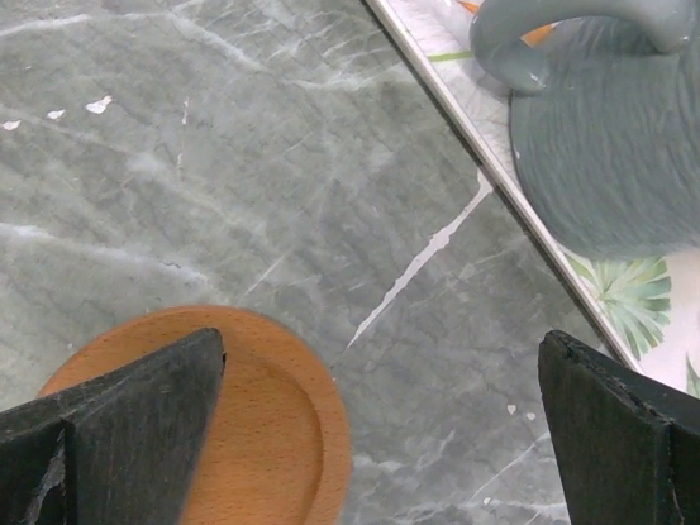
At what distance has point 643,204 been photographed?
0.17m

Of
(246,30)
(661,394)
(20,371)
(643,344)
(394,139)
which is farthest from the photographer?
(643,344)

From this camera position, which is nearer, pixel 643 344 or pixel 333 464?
pixel 333 464

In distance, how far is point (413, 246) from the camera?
0.640ft

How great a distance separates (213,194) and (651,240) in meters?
0.15

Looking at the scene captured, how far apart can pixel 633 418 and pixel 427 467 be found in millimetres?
119

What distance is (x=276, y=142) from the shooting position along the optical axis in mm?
177

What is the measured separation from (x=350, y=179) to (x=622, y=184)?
0.292ft

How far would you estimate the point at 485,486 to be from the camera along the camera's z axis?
0.20m

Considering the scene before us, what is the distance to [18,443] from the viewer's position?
76 millimetres

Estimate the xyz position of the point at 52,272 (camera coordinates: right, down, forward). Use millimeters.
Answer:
(-77, 3, 149)

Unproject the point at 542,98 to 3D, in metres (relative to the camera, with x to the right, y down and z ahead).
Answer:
(0.068, -0.058, 0.190)

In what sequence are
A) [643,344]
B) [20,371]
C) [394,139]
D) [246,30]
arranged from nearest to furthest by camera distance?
[20,371], [246,30], [394,139], [643,344]

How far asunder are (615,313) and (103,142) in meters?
0.20

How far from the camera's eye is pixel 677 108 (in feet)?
0.48

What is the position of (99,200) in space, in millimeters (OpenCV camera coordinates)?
(-67, -17, 155)

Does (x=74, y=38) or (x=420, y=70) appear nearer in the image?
(x=74, y=38)

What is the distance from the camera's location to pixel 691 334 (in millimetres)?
249

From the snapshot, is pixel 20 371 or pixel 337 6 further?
pixel 337 6

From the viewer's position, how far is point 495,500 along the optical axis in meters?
0.20

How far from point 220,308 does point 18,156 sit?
64 millimetres

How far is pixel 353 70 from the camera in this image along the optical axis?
190mm

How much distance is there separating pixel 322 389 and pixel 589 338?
130 millimetres
